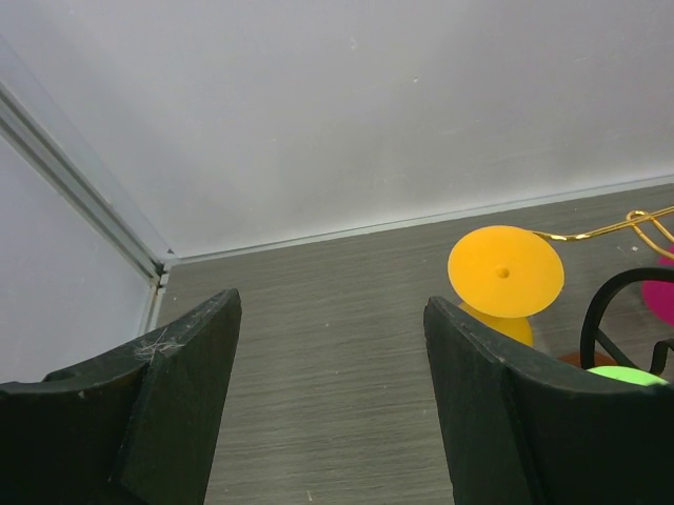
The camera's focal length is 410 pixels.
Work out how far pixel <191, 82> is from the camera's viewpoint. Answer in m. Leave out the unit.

0.486

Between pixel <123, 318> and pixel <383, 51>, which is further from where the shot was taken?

pixel <123, 318>

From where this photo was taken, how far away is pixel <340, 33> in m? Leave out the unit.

0.452

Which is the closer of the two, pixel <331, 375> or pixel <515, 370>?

pixel <515, 370>

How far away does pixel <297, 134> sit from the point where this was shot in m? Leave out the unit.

0.550

